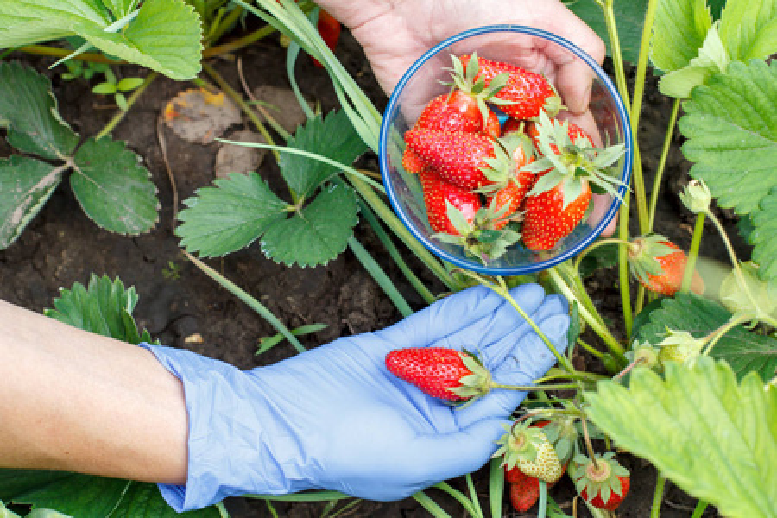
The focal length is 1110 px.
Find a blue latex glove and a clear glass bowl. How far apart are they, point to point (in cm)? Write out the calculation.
Blue latex glove: pixel (358, 406), depth ~ 59.0 cm
Clear glass bowl: pixel (432, 87), depth ~ 58.7 cm
Offset across the image ~ 17.4 cm
Depth offset = 59.0 - 58.7 = 0.3 cm
Straight-line distance = sqrt(offset across the image**2 + depth offset**2) = sqrt(17.4**2 + 0.3**2) = 17.4 cm
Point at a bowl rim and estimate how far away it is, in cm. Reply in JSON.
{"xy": [473, 261], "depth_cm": 55.5}
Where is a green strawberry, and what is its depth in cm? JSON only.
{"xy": [529, 453], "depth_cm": 52.6}
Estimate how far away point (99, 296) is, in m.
0.61
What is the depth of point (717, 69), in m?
0.51
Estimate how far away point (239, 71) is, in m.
0.71
